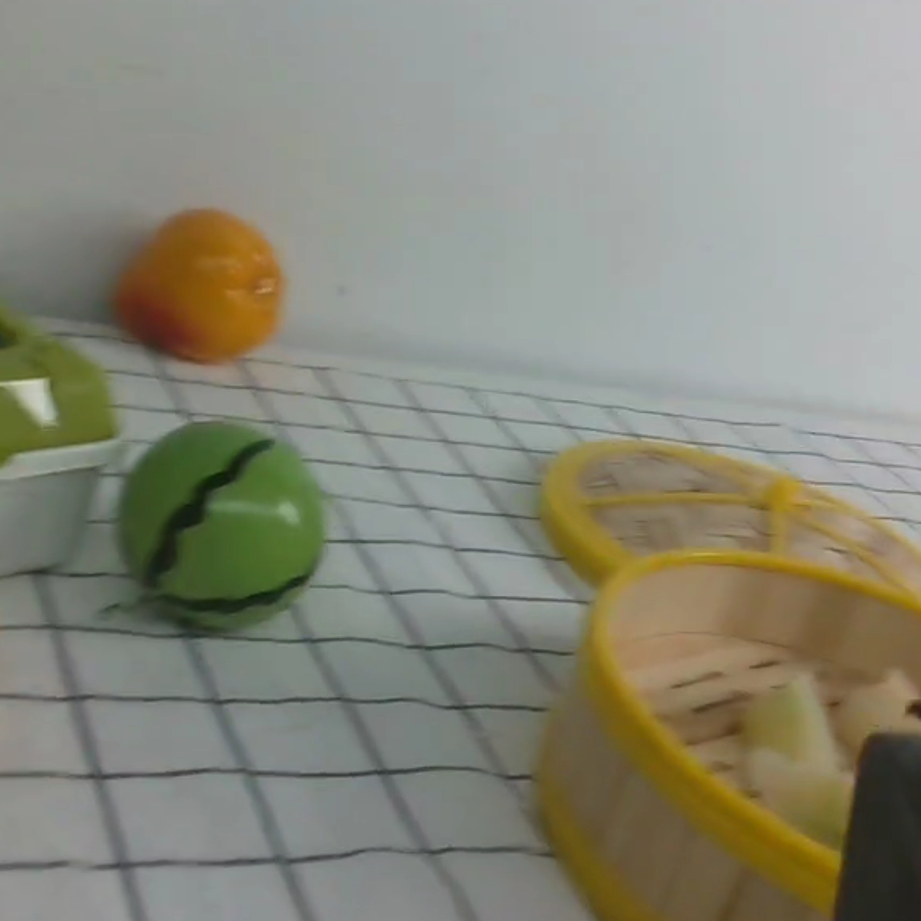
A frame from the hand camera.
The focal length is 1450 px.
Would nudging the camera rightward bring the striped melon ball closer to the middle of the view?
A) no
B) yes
A
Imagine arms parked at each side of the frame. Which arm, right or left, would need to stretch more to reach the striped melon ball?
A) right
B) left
A
